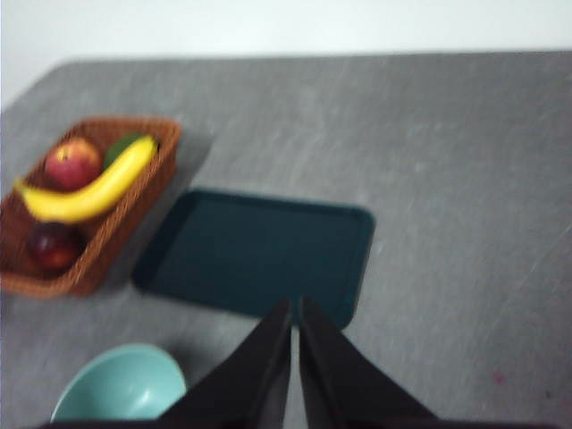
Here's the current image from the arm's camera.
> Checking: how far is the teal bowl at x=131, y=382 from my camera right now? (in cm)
About 38.9 cm.
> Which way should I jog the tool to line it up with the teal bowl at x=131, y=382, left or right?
Left.
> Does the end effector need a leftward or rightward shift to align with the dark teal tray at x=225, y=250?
Left.
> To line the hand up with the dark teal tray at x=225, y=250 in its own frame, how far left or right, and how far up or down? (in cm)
Left 8.1 cm, down 14.6 cm.
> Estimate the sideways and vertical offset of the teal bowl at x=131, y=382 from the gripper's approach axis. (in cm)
Left 15.5 cm, down 22.0 cm.
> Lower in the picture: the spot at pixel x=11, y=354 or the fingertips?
The spot at pixel x=11, y=354.
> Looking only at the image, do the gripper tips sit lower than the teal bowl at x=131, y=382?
No.
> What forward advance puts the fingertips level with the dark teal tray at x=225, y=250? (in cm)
About 33.2 cm.
